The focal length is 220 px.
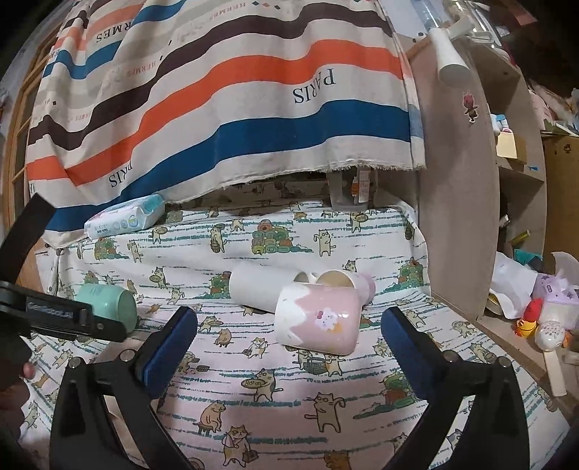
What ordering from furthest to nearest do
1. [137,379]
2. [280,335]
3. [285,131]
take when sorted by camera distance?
1. [285,131]
2. [280,335]
3. [137,379]

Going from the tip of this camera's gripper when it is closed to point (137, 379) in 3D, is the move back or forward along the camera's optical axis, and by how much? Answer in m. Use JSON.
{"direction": "back", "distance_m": 0.075}

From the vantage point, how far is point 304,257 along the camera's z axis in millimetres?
420

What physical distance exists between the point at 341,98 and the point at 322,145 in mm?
96

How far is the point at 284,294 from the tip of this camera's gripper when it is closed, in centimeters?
12.3

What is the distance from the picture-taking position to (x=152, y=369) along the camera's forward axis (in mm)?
61

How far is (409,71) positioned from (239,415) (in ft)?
1.976

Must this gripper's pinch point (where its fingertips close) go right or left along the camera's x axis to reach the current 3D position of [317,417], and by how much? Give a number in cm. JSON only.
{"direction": "right", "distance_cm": 2.5}

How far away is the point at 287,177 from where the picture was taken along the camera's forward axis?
54.8 centimetres

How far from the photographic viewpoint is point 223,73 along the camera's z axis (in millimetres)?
311

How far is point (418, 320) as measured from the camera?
0.293 meters

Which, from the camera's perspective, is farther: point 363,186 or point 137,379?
point 363,186

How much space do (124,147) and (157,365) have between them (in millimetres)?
598

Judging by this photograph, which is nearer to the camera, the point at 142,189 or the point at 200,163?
the point at 200,163

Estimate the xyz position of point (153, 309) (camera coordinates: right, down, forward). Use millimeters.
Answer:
(-271, 131, 372)

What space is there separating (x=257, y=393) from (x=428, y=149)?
1.542ft

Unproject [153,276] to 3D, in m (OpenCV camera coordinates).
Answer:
(-0.292, 0.070, 0.411)

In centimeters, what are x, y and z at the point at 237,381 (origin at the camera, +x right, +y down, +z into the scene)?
(-5.8, 15.4, 20.9)

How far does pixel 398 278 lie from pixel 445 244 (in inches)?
5.23

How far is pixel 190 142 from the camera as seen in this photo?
0.389m

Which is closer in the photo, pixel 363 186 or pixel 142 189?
pixel 363 186

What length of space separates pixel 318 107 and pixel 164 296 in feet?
1.622

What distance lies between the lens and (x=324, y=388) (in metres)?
0.196

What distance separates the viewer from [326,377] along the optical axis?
0.212 metres

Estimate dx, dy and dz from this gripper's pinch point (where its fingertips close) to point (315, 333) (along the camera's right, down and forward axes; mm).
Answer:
(27, 59, 95)

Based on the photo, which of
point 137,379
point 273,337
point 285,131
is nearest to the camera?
point 137,379

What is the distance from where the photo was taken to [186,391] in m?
0.187
